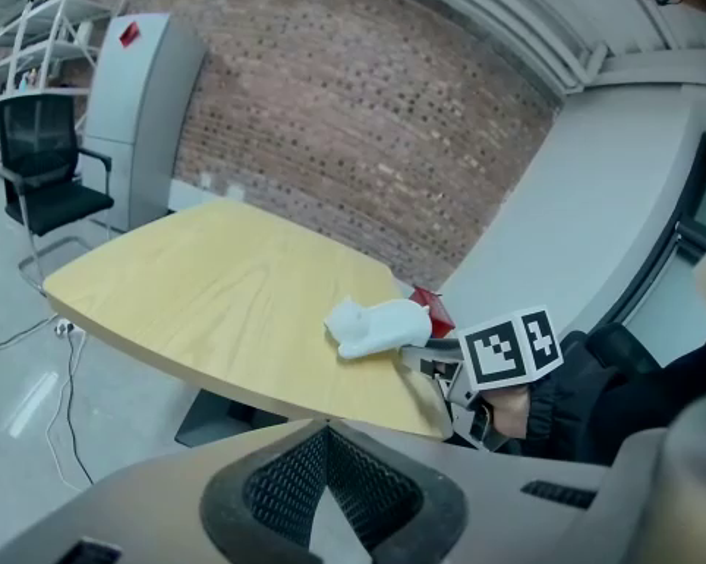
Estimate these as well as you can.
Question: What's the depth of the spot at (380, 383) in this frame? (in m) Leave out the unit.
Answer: 0.28

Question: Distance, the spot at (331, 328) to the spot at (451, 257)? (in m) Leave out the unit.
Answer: 1.86

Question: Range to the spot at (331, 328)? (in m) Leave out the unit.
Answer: 0.30

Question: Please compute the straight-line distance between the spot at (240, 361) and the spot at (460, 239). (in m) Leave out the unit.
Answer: 1.97

